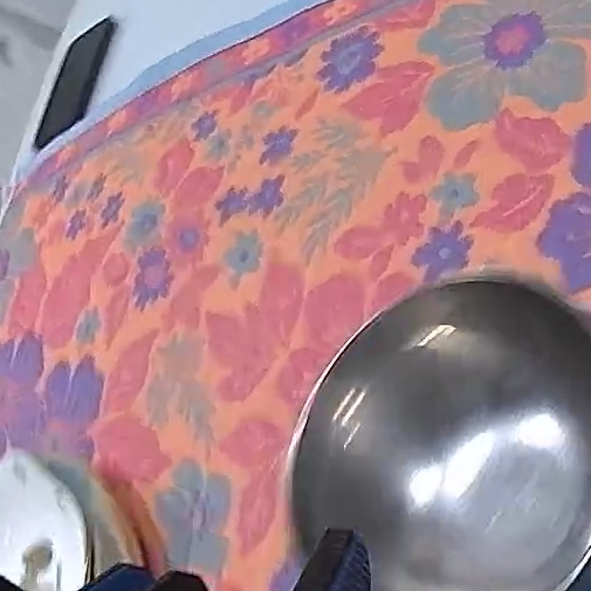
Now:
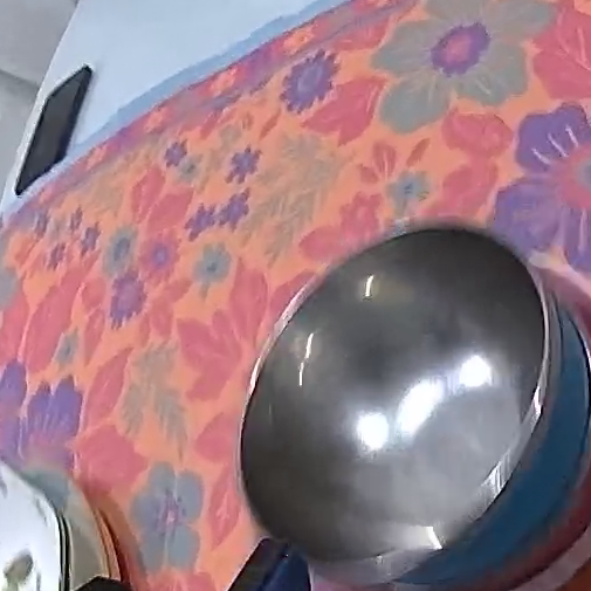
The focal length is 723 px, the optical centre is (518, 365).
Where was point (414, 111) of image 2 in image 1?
[464, 106]
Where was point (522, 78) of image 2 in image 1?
[581, 82]
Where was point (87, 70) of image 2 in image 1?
[110, 22]
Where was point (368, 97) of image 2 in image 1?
[413, 85]
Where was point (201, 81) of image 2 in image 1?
[232, 47]
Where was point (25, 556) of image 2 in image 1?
[45, 545]
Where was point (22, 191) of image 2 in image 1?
[41, 148]
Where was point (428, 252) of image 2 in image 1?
[491, 305]
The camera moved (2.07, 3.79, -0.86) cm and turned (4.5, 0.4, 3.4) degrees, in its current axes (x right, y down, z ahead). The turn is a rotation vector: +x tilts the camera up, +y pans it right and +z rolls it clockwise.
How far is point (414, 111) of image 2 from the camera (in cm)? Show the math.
Match in image 1: (464, 106)
Lens distortion: too large to triangulate
Depth: about 40.6 cm
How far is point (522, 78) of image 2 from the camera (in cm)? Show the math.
Match in image 1: (581, 82)
Lens distortion: too large to triangulate
Depth: about 38.6 cm
